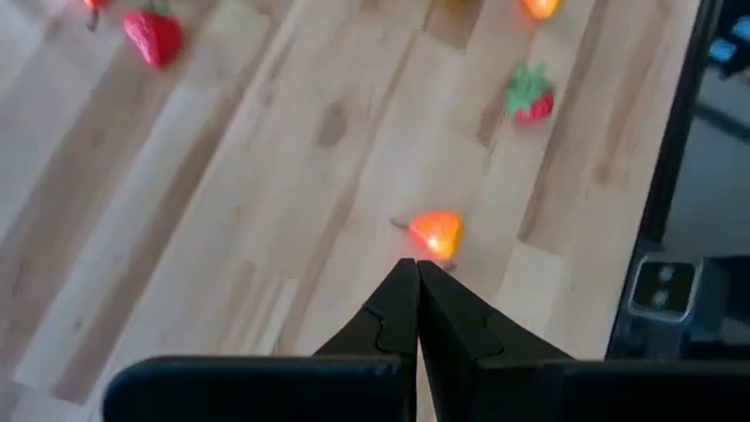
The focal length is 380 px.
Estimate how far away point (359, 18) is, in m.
0.28
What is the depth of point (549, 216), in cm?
28.7
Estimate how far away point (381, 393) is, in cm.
3.5
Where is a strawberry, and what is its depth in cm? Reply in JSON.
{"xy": [152, 25], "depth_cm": 23.4}
